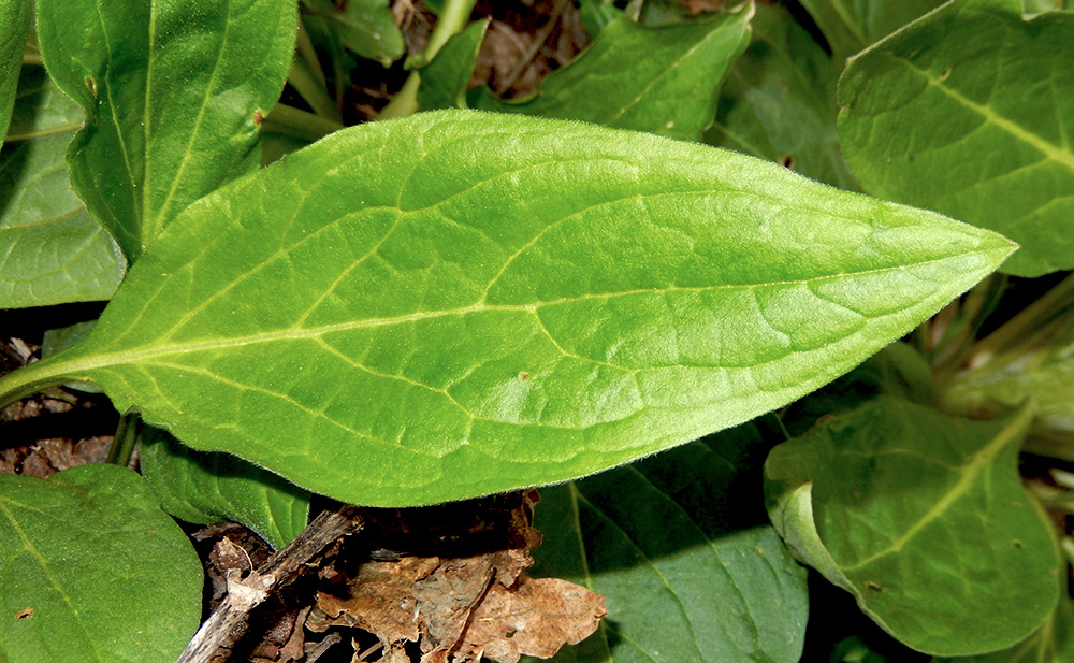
Input: Which one is less deep in the scene, pixel x=37, y=522 or the small green leaflet located at x=919, y=523?
Output: pixel x=37, y=522
Input: Which sits closer to the camera, pixel x=791, y=124 or pixel x=755, y=349, in this frame?
Output: pixel x=755, y=349
Input: Guess how far pixel x=944, y=193 is from the lens. Report lengths in cm. Just the number.
Output: 12.7
Input: Let me check the distance from the small green leaflet located at x=919, y=523 to pixel x=755, y=349. Report lengths in cm. Just the number.
Output: 6.0
